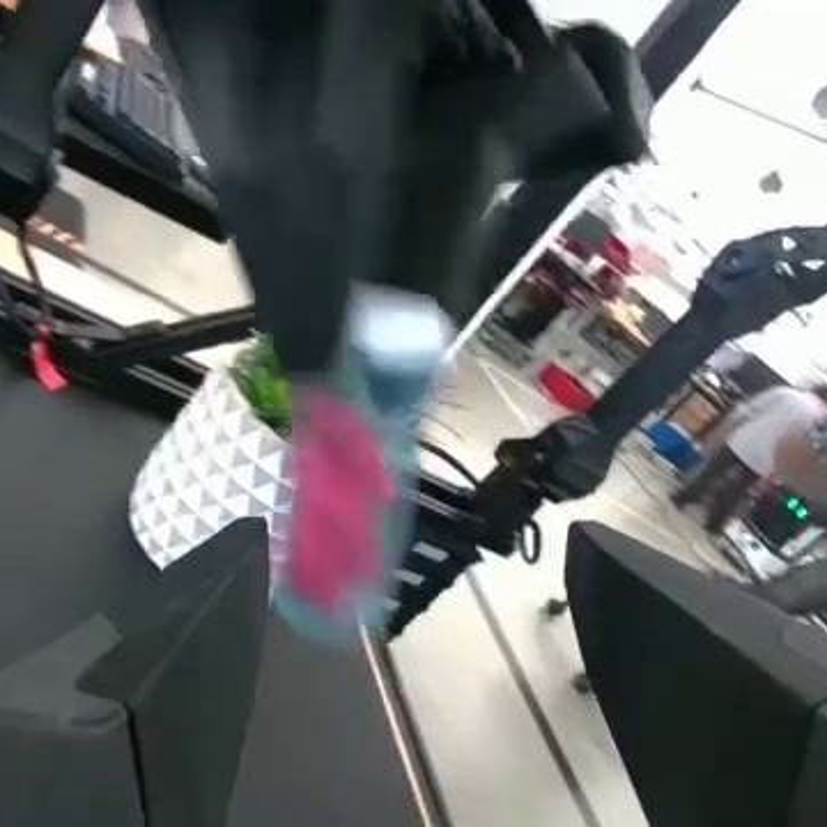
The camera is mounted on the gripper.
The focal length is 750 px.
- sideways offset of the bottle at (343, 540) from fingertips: Left by 1.2 centimeters.
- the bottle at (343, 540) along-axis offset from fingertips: 1.8 centimeters.
